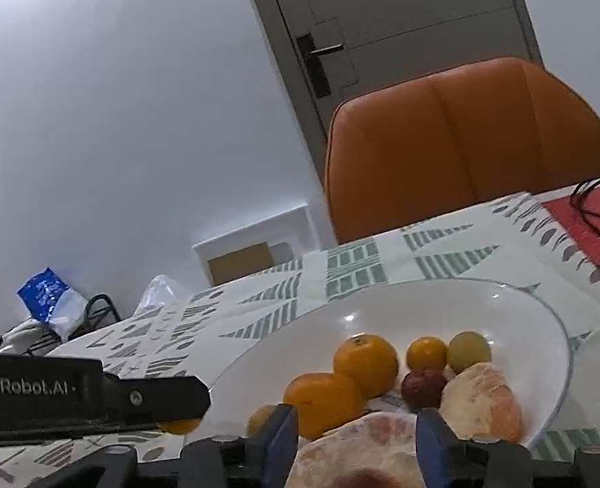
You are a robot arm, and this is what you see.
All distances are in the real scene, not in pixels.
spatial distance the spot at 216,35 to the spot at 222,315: 1.43 m.
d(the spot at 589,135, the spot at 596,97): 0.71 m.
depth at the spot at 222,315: 0.50 m.
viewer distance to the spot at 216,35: 1.66 m.
